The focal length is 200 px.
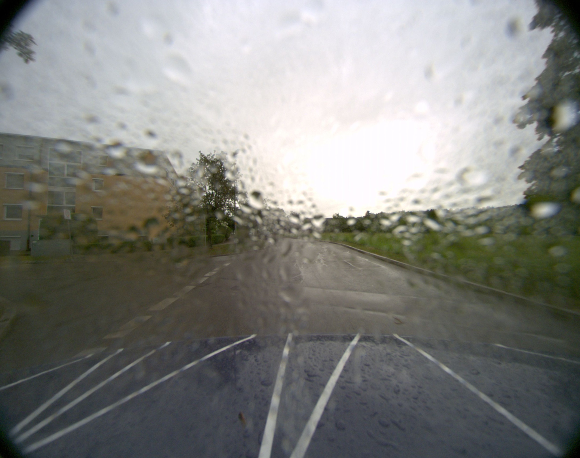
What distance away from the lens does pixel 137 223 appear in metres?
20.4

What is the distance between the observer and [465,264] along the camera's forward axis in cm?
661

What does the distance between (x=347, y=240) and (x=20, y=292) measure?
825 inches

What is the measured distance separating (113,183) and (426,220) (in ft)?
256

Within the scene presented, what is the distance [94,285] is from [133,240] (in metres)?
16.5

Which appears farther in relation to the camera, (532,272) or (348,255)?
(348,255)

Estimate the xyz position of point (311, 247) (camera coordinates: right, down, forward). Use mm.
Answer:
(1698, 1348, 17184)

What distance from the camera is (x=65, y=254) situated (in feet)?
48.9

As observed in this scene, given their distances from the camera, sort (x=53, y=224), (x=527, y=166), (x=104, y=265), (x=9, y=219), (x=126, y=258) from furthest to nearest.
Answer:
(x=9, y=219)
(x=53, y=224)
(x=126, y=258)
(x=104, y=265)
(x=527, y=166)

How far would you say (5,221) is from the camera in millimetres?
17159

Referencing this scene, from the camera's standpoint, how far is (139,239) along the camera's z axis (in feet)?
67.6

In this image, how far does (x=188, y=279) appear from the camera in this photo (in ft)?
23.6

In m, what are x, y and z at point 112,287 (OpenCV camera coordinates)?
(-5.50, 1.74, 6.27)

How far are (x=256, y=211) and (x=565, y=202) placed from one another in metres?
24.1

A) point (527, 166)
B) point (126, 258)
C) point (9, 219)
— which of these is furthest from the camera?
point (9, 219)

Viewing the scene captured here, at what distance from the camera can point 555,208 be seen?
4310 millimetres

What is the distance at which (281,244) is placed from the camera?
77.7 feet

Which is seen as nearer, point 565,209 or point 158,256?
point 565,209

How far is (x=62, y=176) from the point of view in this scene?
20479mm

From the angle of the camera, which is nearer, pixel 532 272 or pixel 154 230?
pixel 532 272

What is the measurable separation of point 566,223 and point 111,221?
89.9 ft

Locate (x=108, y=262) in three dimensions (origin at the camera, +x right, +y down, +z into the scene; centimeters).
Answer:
(-1066, 185, 1188)

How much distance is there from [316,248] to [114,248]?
15875 mm
